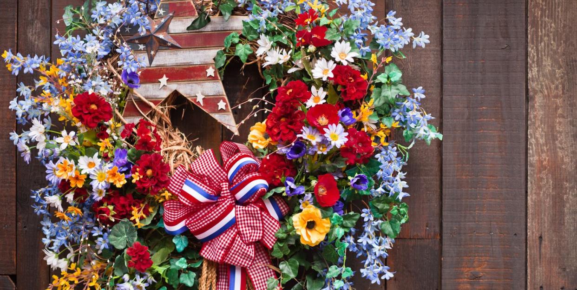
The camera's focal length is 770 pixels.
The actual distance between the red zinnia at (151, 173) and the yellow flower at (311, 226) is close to 236 mm.
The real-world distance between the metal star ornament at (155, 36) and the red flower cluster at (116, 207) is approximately 260 mm.
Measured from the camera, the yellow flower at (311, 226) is 1058 mm away.
